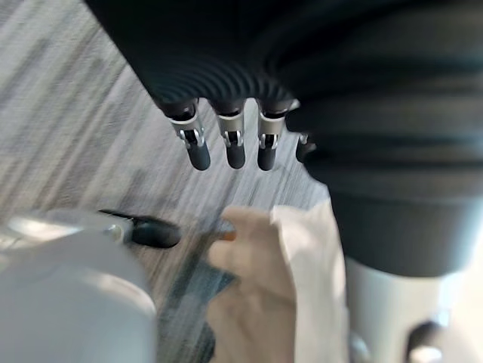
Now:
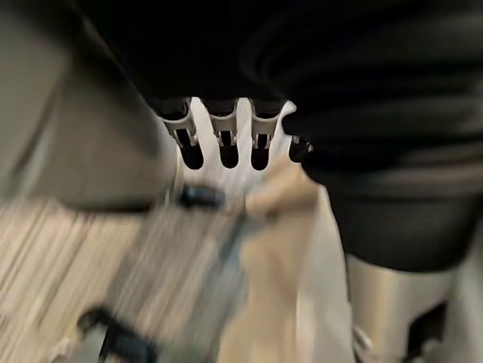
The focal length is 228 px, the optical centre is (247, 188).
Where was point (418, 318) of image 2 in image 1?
on the gripper
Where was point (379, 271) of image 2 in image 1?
on the gripper
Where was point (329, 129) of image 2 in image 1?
on the gripper
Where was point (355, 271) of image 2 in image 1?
on the gripper
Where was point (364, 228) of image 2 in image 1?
on the gripper
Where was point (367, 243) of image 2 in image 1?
on the gripper
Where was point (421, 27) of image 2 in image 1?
on the gripper
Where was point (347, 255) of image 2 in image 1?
on the gripper
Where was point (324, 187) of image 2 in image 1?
on the gripper
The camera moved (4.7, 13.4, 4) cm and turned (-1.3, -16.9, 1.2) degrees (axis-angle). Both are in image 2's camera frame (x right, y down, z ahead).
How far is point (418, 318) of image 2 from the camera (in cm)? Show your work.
In image 1: it moves with the camera, so can't triangulate
Depth by eye ~ 6.7 cm
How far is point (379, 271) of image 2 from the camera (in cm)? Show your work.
In image 1: it moves with the camera, so can't triangulate
Depth by eye ~ 6.6 cm
